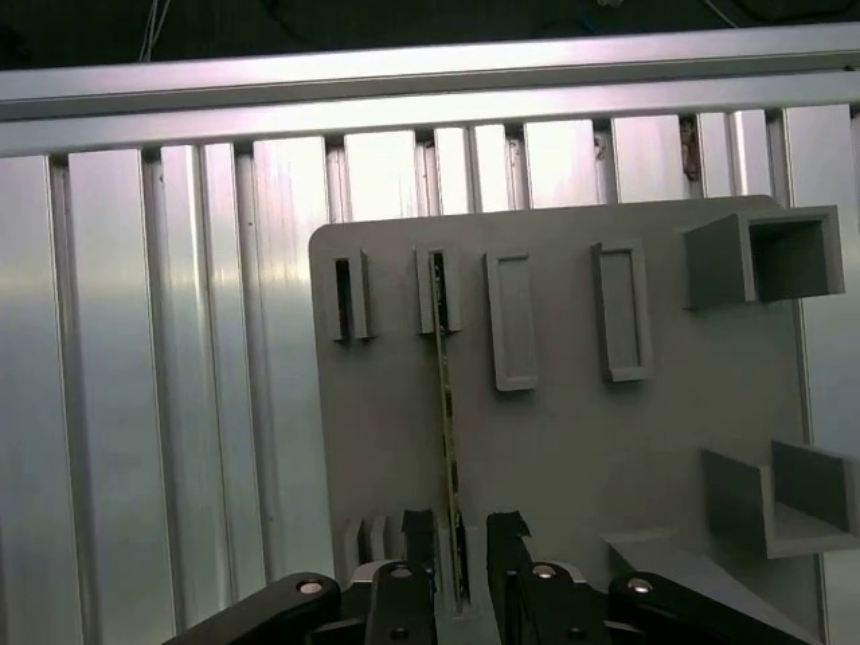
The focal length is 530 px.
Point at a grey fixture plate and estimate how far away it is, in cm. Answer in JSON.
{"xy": [595, 457], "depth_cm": 22.6}
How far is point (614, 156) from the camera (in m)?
0.24
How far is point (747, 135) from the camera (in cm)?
23.8
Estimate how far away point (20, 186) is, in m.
0.23
